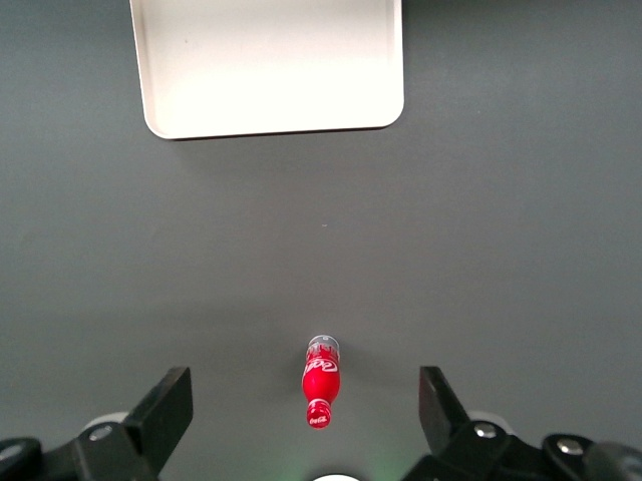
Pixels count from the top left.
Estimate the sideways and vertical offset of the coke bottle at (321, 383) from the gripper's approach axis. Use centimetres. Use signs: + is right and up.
(0.2, -17.8)
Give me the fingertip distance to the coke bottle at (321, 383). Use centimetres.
37.6
